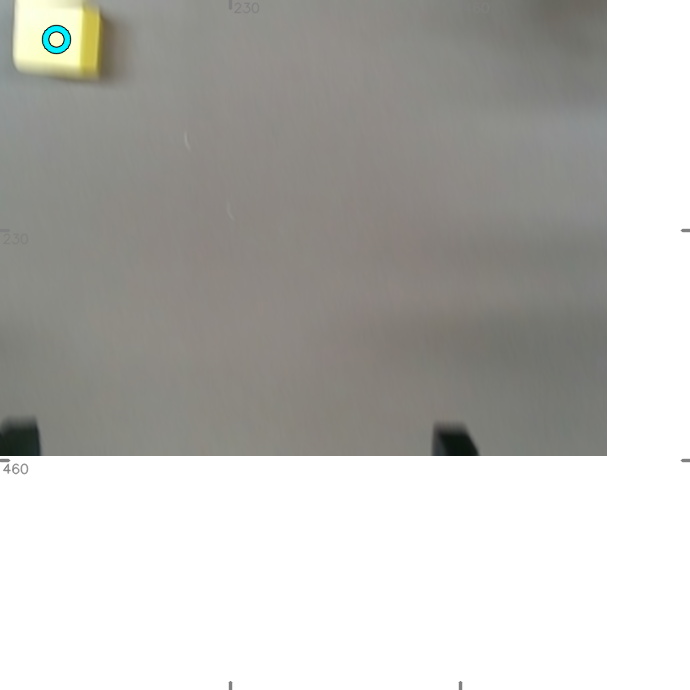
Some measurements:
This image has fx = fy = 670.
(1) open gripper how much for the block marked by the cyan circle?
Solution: The true width of the block marked by the cyan circle is 6.2 centimeters.
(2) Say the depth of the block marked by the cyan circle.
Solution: In this image, the depth of the block marked by the cyan circle is roughly 48.3 centimeters.
